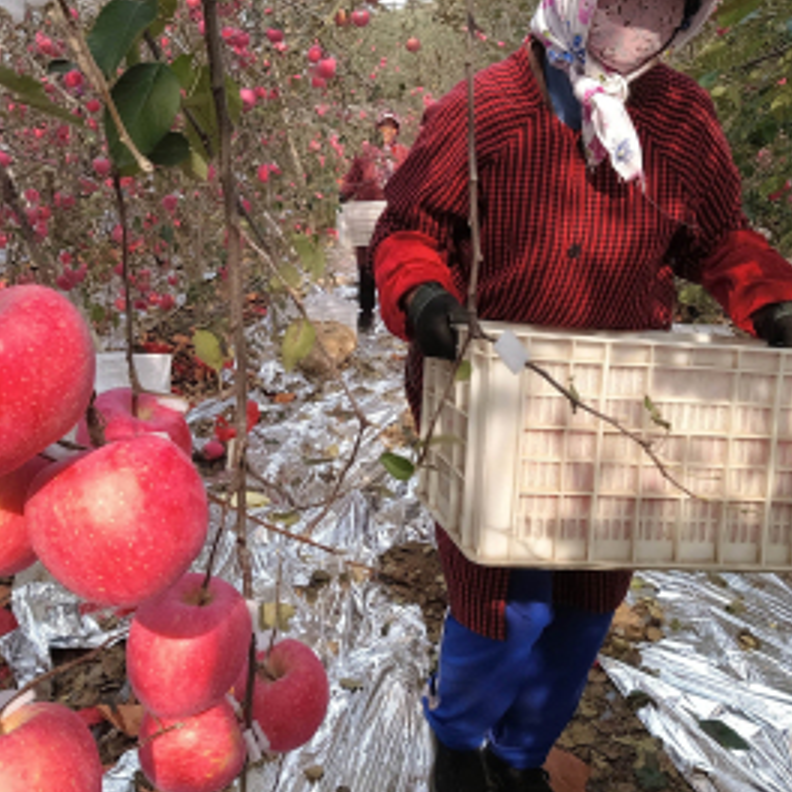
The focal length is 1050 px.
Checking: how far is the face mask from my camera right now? It's roughly 148 centimeters from the lens.
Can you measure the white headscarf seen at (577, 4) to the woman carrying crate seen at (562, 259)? Around 35 centimeters.
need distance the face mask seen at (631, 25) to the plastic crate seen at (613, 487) About 65 centimeters, straight-line.
